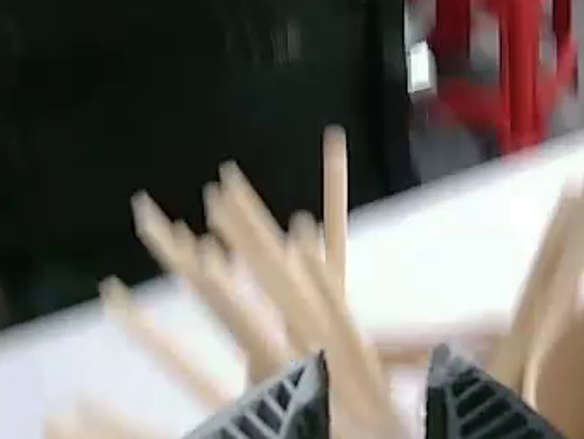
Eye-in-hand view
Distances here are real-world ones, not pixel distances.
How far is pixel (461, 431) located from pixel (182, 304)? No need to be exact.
About 35 centimetres apart.
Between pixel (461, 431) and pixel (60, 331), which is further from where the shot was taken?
It's pixel (60, 331).
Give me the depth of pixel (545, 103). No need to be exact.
It's roughly 136 centimetres from the lens.
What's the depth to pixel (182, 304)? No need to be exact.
The camera is 44 centimetres from pixel (182, 304).
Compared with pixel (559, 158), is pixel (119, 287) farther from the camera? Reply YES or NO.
YES
